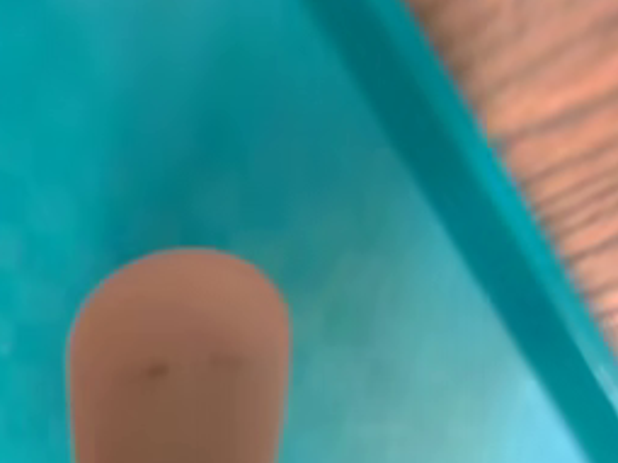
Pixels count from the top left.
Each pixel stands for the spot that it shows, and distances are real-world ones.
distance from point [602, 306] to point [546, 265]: 3 cm
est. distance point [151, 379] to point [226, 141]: 11 cm
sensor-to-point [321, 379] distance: 19 cm
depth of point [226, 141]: 18 cm
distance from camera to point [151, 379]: 7 cm
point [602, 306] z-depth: 19 cm
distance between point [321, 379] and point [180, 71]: 8 cm
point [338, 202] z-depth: 18 cm
